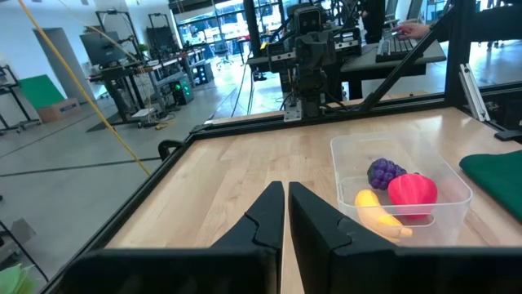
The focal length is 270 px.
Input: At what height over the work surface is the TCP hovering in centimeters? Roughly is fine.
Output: 21
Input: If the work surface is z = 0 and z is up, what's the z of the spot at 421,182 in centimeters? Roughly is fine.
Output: 6
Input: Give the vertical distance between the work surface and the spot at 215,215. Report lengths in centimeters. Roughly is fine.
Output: 0
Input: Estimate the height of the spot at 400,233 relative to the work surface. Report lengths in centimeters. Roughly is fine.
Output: 3
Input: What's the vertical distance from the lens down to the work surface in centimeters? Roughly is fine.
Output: 28
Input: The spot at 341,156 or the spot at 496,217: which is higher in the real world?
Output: spot at 341,156
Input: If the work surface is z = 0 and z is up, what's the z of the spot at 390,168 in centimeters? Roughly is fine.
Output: 5
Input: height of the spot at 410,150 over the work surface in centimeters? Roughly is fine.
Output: 3
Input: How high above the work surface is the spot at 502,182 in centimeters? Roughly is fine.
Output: 2
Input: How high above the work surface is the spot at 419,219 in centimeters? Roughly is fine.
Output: 4
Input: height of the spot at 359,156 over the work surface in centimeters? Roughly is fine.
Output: 3
